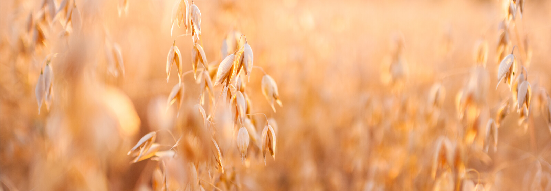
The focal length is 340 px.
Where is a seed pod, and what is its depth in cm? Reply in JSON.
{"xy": [48, 85], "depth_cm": 15.6}
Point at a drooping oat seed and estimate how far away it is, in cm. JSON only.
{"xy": [40, 90], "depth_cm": 15.9}
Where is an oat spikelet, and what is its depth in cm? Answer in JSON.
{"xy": [524, 103], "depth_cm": 18.6}
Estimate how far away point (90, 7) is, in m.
0.144
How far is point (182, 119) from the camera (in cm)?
15.4
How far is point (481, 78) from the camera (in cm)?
20.1
